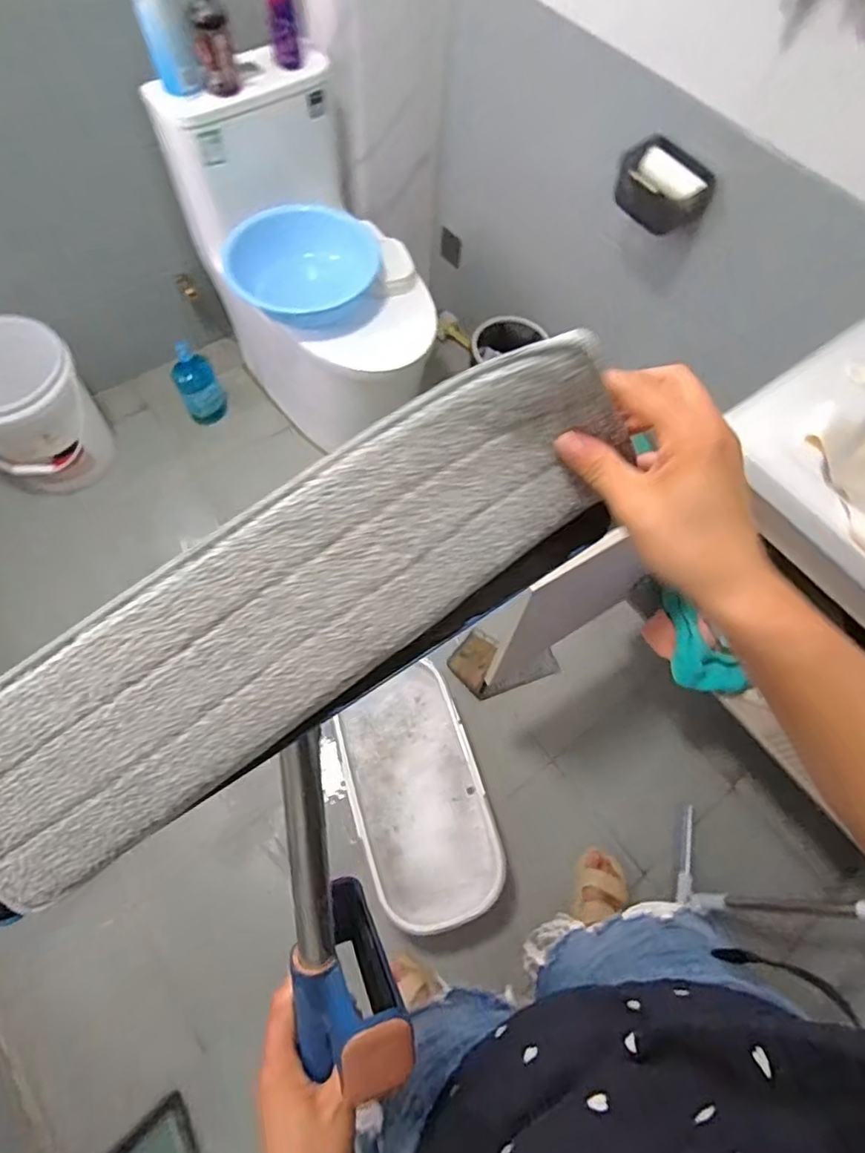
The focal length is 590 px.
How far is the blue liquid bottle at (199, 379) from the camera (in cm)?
153.0
